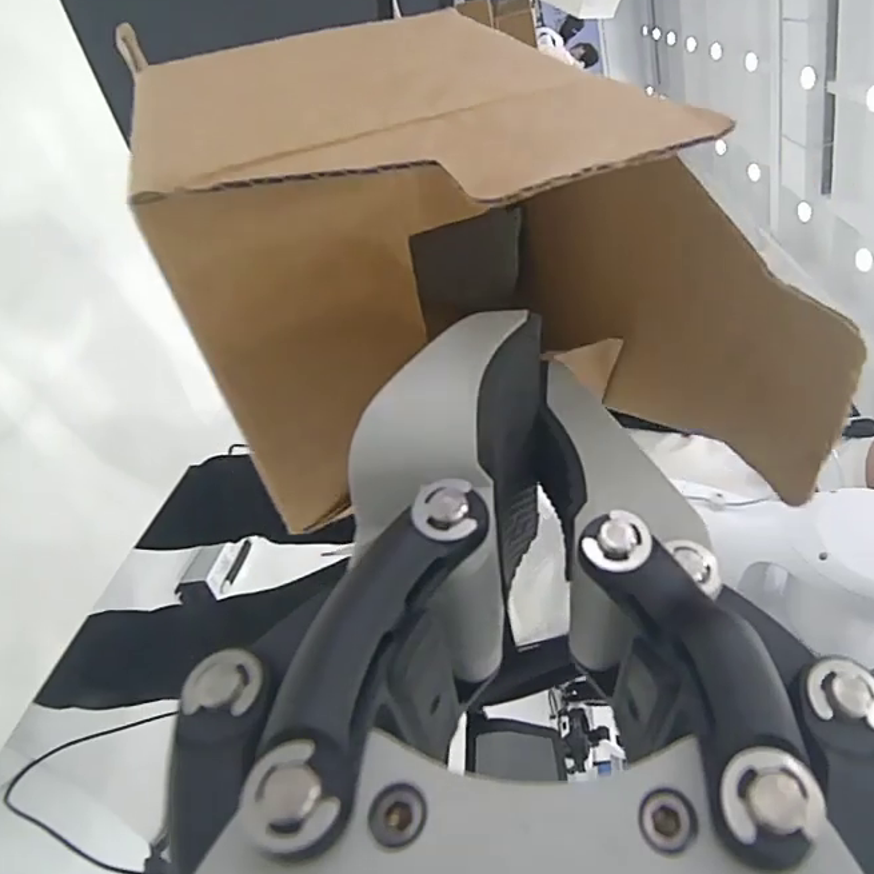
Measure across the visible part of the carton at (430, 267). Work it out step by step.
Real size ~ 9.7 cm
Endpoints: (168, 286), (751, 245)
Apparent size = sqrt((751 - 168)**2 + (286 - 245)**2) = 584 px
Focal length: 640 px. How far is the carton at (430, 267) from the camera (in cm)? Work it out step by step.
Distance from the camera = focal length * real size / apparent size = 640 * 9.7 / 584 = 10.6 cm
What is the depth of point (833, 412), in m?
0.10
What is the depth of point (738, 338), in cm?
11.1
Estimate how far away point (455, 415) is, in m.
0.10
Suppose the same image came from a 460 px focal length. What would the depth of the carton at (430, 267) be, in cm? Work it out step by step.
Distance from the camera = focal length * real size / apparent size = 460 * 9.7 / 584 = 7.6 cm
